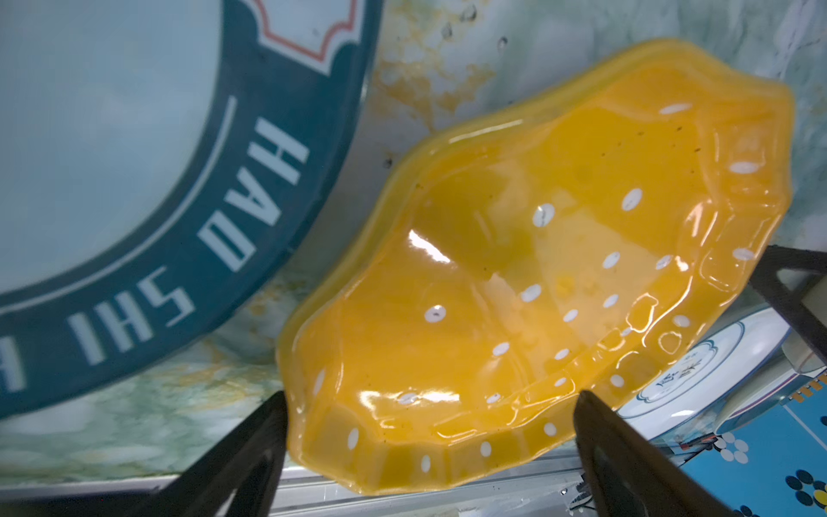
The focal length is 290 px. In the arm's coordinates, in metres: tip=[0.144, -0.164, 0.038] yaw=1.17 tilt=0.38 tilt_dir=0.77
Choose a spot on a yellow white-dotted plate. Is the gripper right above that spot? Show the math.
Yellow white-dotted plate: pixel (567, 232)
Going straight down, the gripper lands at: (411, 360)
Gap right in the image ≈ 0.058 m
Gap up in the image ≈ 0.040 m
Image right, in the arm's axes = (cos(yaw), sin(yaw)) = (cos(1.17), sin(1.17)) = (0.390, 0.921)
Image up, in the arm's axes = (-sin(yaw), cos(yaw)) = (-0.921, 0.390)
Move = gap right × image right + gap up × image up = 0.058 × (0.390, 0.921) + 0.040 × (-0.921, 0.390) = (-0.014, 0.069) m
Target = tip + move = (0.144, -0.164) + (-0.014, 0.069) = (0.130, -0.095) m
Distance to move = √((-0.014)² + 0.069²) = 0.070 m
Lined up (within 0.02 m)? 0.070 ≥ 0.02, so no
